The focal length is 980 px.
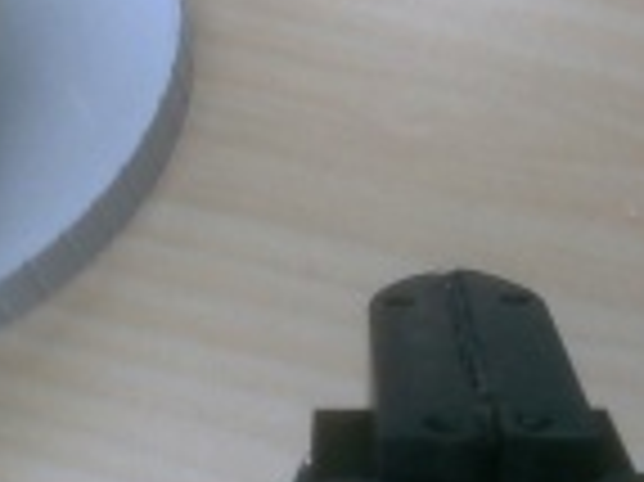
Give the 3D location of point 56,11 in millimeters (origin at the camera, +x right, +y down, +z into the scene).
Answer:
(-65, -56, 245)

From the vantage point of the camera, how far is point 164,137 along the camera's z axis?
0.235m

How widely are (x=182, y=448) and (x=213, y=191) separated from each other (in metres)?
0.063

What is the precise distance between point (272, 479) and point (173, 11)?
0.119 metres

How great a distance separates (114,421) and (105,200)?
5.0cm

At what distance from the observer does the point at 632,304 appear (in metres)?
0.209

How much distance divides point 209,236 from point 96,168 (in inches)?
1.15

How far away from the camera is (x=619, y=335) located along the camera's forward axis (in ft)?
0.674

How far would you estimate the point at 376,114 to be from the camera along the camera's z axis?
0.240 meters

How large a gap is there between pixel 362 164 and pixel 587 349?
0.068 metres

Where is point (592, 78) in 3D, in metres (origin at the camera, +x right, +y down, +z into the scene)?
(0.067, -0.040, 0.241)

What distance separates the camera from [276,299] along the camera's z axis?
8.47 inches

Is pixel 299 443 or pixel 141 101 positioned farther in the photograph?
pixel 141 101

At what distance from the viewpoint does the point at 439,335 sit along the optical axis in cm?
9.4

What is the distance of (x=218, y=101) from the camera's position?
0.245 m

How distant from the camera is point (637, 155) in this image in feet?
0.749

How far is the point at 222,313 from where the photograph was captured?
21.4cm

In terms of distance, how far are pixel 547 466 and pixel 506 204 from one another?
0.500 ft

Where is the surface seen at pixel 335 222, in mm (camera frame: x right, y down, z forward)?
(3, -4, 224)
